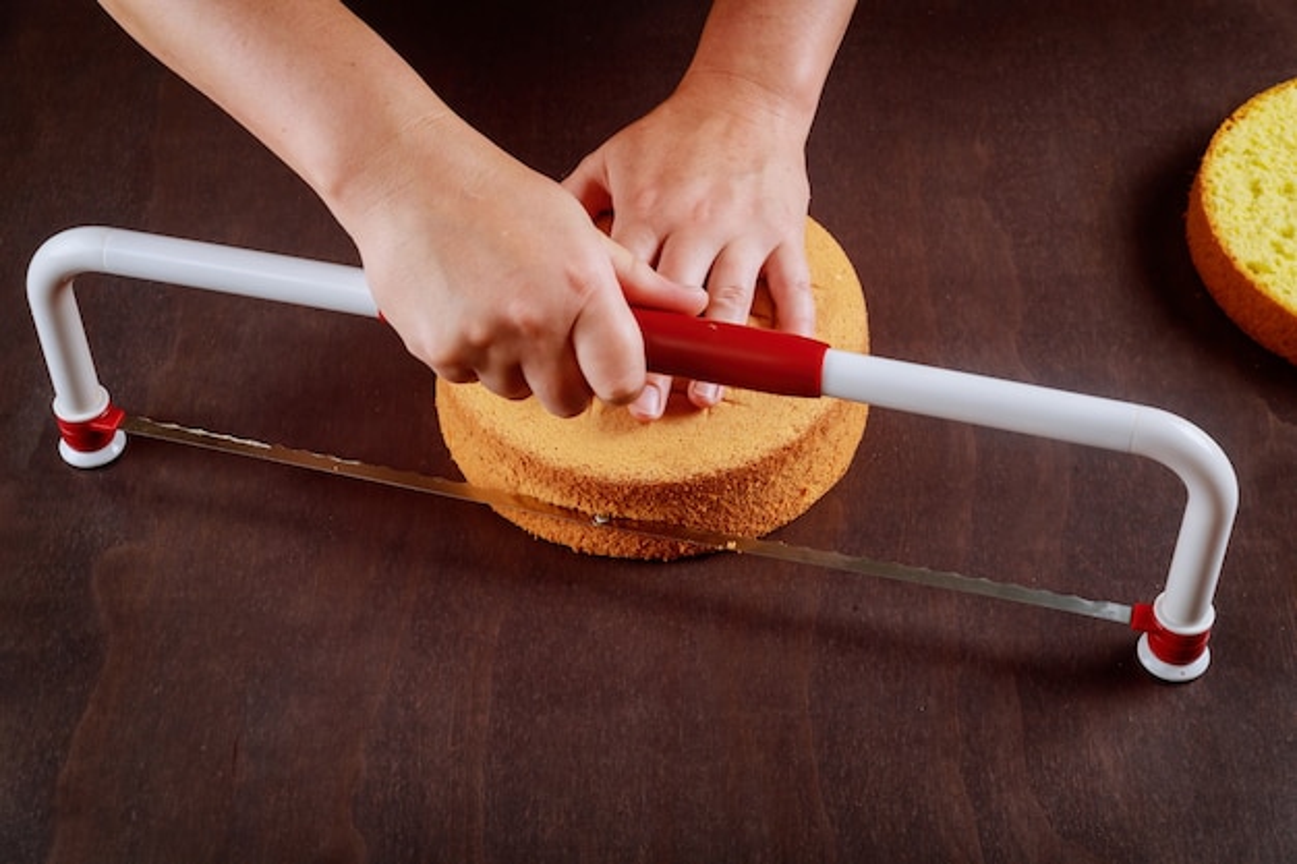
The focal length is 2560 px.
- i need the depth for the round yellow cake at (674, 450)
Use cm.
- Somewhere near 100.4 centimetres.
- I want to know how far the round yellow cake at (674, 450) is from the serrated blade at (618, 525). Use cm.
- About 3.8 centimetres apart.
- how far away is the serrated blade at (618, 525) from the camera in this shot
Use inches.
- Somewhere near 39.9 inches.
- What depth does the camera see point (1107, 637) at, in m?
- Somewhere near 1.005 metres.
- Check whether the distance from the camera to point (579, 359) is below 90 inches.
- Yes.
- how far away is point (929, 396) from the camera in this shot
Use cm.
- Approximately 91.6 centimetres.
